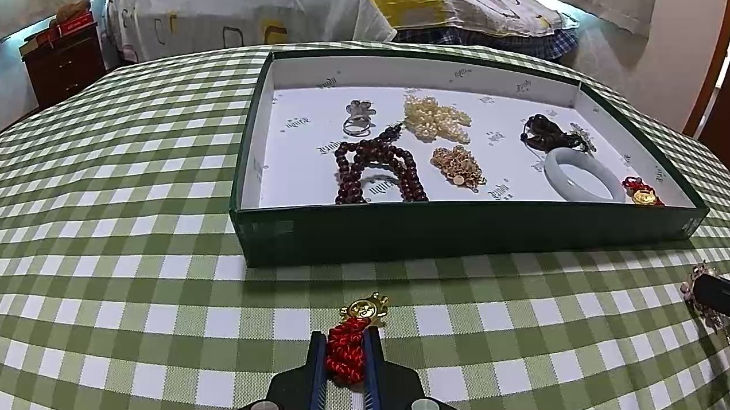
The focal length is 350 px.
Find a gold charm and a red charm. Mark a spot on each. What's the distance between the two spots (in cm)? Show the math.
Gold charm: pixel (374, 306), depth ≈ 14.3 cm
Red charm: pixel (345, 340), depth ≈ 12.3 cm
Gap across the image ≈ 1.5 cm
Depth gap = 14.3 − 12.3 = 2.0 cm
Distance = √(gap across the image² + depth gap²) = √(1.5² + 2.0²) = 2.5 cm
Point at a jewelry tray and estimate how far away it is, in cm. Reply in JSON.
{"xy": [284, 213], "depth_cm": 12.9}
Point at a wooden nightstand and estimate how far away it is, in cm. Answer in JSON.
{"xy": [81, 55], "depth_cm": 125.4}
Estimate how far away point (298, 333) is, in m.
0.14
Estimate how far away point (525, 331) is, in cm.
13.7
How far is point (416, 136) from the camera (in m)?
0.23
